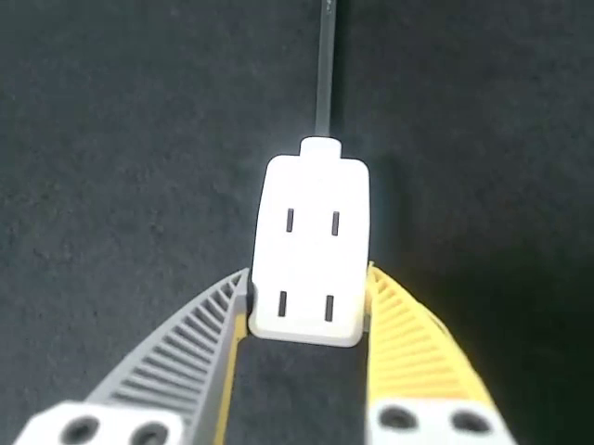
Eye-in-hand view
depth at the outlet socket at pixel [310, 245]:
10 cm
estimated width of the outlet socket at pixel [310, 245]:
3 cm
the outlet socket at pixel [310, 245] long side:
5 cm
